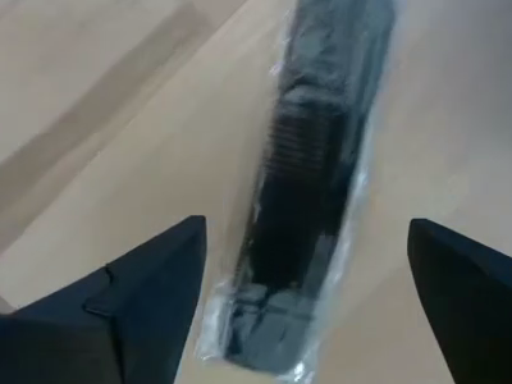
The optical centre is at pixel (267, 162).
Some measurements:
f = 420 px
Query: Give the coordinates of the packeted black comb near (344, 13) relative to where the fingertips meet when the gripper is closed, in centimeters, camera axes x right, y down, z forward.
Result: (1.4, -6.5, 1.8)
